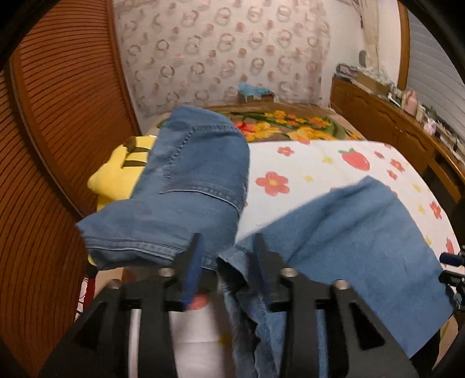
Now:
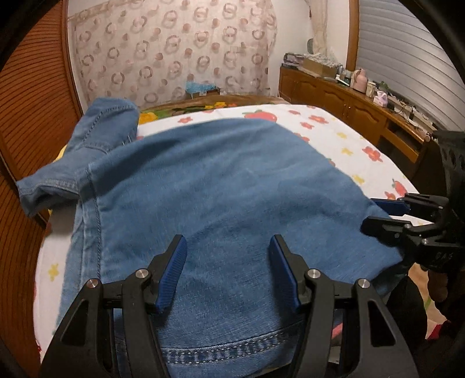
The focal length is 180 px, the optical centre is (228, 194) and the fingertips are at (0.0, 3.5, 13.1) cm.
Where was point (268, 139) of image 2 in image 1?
[391, 212]
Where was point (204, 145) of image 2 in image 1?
[353, 219]
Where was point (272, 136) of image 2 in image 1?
[394, 210]
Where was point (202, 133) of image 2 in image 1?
[351, 203]
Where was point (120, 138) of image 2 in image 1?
[240, 181]
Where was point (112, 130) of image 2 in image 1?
[216, 160]
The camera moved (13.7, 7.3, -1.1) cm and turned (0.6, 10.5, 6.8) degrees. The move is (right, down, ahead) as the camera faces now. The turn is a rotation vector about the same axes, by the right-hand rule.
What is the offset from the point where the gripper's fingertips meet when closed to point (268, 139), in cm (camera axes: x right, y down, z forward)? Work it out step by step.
In image 1: (391, 212)
Lens distortion: too large to triangulate
Estimated depth ≈ 21.1 cm
Right of the camera ≈ 4.9 cm
Down from the camera ≈ -6.9 cm
From the fingertips = (right, down, depth) - fingertips = (4.9, -6.9, 21.1) - (0.0, 3.5, 13.1) = (4.9, -10.4, 8.0) cm
Would the fingertips close on that exact spot? no
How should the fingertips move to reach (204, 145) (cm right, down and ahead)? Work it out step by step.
In image 1: (353, 219)
Lens distortion: too large to triangulate
Estimated depth ≈ 19.3 cm
Right of the camera ≈ -2.7 cm
Down from the camera ≈ -5.5 cm
From the fingertips = (right, down, depth) - fingertips = (-2.7, -5.5, 19.3) - (0.0, 3.5, 13.1) = (-2.7, -9.0, 6.2) cm
Would the fingertips close on that exact spot? no
